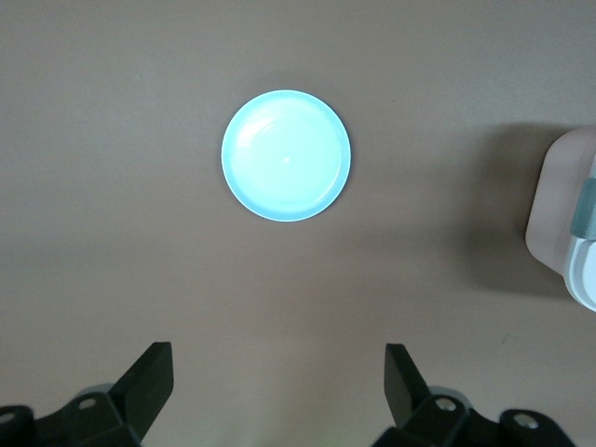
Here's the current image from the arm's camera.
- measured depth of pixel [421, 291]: 22.5 in
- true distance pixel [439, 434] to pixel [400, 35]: 20.4 in
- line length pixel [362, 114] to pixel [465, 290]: 12.5 in
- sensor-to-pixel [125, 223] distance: 22.3 in
